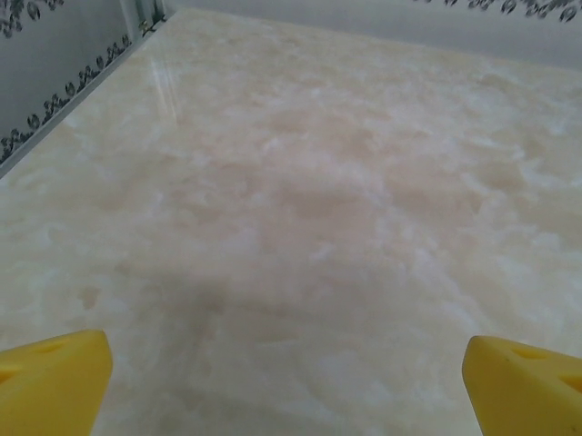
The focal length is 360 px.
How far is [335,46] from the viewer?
1.276ft

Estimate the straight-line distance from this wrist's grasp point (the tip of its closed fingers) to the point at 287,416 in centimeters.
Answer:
9.2

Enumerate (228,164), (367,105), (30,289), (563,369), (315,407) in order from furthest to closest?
(367,105) → (228,164) → (30,289) → (315,407) → (563,369)

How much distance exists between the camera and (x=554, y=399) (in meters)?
0.07

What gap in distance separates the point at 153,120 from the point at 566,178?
33.4cm

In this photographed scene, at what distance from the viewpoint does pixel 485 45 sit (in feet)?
1.31

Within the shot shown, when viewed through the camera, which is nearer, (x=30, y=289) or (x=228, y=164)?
(x=30, y=289)

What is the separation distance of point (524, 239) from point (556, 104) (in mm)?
192

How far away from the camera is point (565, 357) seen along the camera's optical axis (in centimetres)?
7.8

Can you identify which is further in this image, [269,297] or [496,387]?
[269,297]

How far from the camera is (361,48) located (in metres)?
0.39

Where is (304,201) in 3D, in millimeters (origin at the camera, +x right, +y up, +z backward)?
(13, 14, -249)

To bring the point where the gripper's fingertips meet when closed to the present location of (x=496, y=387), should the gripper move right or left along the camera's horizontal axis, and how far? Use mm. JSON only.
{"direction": "right", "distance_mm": 48}

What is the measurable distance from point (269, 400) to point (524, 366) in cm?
12.5

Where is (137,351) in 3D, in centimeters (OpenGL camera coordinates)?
(-7.5, -6.6, -18.1)

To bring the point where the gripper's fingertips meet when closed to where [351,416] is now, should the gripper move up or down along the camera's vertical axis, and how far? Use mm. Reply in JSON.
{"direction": "down", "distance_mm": 58}

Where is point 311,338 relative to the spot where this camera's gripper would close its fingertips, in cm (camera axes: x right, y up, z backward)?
(1.3, -2.8, -9.6)

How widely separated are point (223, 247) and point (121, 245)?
62 mm

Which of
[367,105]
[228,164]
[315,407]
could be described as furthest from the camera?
[367,105]

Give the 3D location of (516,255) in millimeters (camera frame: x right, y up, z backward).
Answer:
(149, -22, -229)

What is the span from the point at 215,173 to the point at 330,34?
253 mm

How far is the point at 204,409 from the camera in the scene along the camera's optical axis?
16.6cm

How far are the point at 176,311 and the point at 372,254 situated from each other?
121 millimetres

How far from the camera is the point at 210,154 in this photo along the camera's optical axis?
0.27m

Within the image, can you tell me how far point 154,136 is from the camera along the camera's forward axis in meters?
0.28

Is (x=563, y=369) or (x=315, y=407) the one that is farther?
(x=315, y=407)

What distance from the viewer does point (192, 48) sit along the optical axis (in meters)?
0.37
